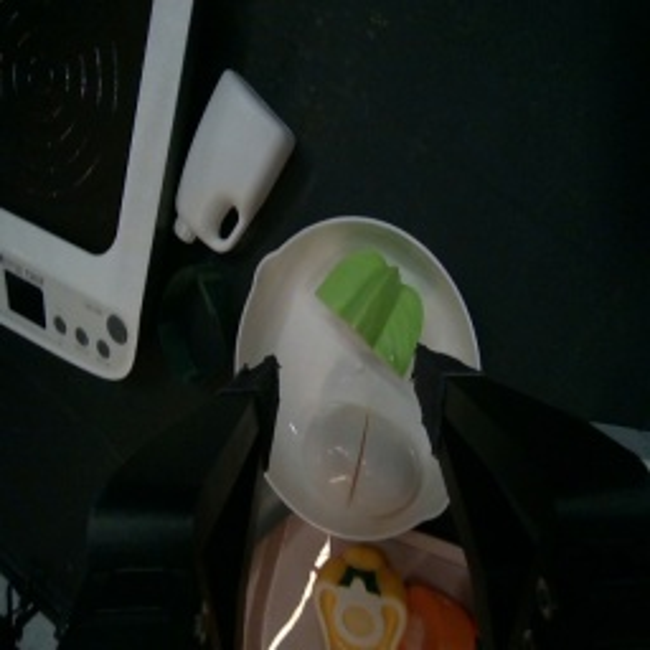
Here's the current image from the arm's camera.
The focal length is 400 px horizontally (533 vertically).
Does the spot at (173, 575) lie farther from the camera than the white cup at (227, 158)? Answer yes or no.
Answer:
No
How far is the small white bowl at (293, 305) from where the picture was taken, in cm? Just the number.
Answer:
21.4
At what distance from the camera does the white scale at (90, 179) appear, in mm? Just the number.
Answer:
208
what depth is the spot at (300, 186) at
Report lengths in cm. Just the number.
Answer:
21.6
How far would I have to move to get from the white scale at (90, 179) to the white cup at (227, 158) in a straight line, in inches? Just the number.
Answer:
3.0
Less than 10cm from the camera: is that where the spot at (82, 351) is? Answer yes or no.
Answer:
No
